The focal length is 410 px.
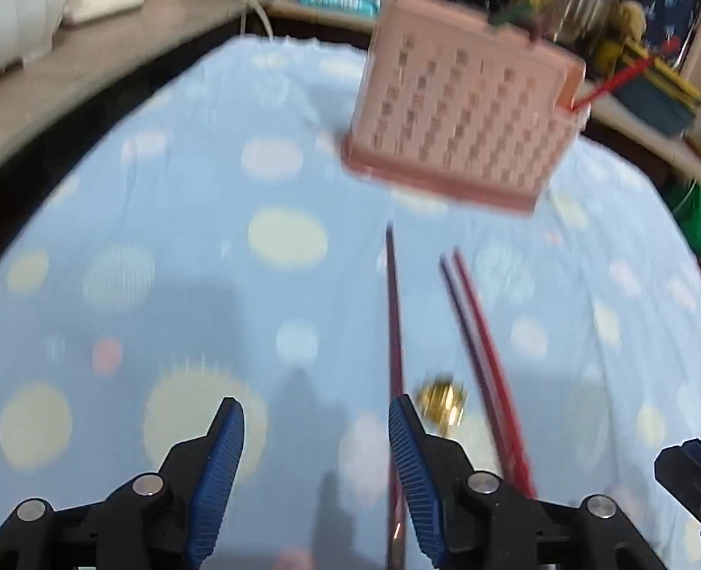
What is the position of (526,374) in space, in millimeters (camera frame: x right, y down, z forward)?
(112, 55, 239)

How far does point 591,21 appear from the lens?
26.68 inches

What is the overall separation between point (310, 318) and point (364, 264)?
0.183ft

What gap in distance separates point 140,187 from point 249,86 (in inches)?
7.48

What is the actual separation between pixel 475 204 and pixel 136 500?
1.083 feet

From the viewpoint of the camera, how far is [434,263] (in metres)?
0.281

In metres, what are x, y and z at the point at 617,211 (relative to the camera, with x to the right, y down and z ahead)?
(0.324, -0.090, 0.414)

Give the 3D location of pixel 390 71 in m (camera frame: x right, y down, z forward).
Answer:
(0.030, -0.149, 0.260)

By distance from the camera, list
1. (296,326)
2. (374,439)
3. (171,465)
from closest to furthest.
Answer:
1. (171,465)
2. (374,439)
3. (296,326)

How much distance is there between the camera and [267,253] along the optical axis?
0.255m

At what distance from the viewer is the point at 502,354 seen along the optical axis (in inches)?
9.62

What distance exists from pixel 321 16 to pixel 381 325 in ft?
2.116

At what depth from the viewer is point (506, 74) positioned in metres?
0.251

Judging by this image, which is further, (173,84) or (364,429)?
(173,84)

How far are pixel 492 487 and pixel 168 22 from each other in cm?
59.2

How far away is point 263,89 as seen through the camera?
390mm

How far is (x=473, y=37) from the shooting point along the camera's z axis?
0.761 feet

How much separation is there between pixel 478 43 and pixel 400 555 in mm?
304

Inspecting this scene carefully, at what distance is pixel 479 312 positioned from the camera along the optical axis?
260 millimetres

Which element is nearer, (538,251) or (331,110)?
(538,251)

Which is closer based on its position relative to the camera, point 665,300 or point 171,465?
point 171,465

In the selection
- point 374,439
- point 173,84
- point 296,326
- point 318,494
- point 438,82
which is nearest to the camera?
point 318,494

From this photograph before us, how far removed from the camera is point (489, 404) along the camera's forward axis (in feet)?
0.725
